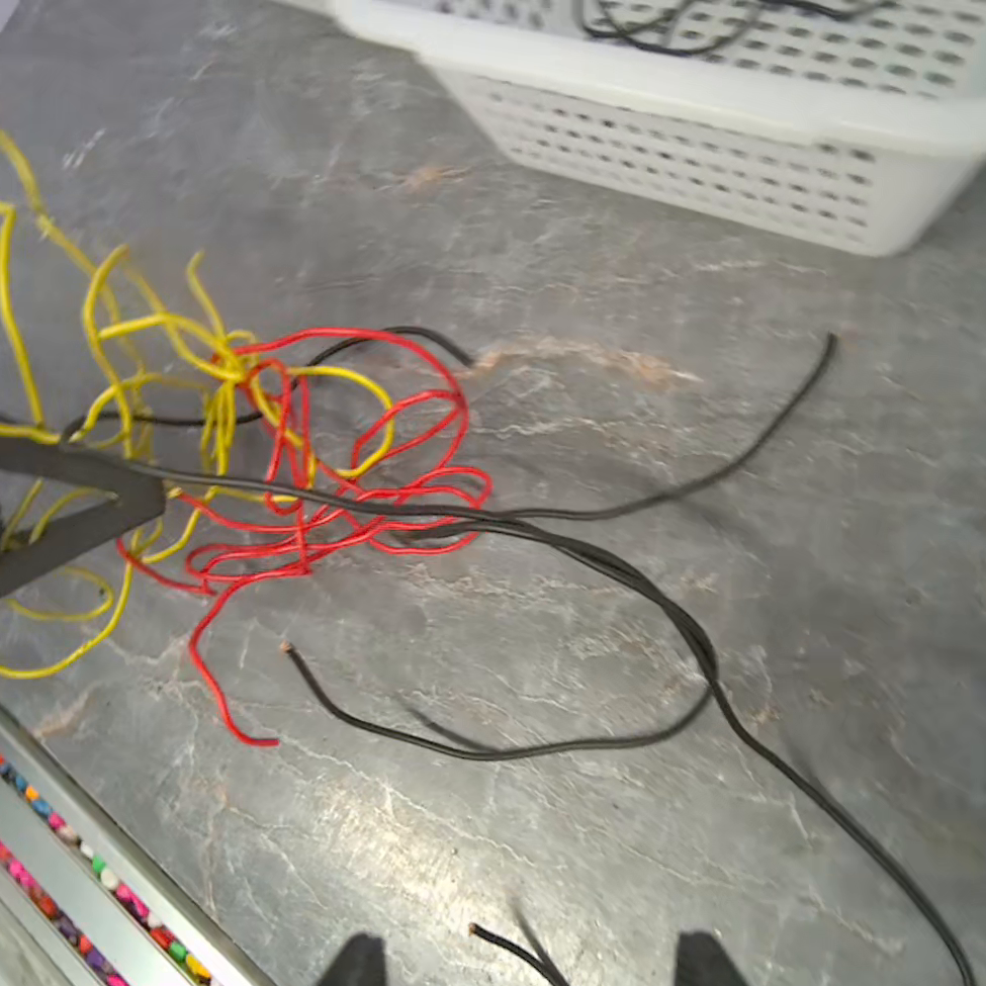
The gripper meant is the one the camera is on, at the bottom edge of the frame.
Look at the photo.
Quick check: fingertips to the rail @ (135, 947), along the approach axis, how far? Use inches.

approximately 6.0 inches

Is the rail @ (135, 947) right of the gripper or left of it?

left

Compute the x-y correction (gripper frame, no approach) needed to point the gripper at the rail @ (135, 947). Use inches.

7.1 inches to the left and 7.7 inches down

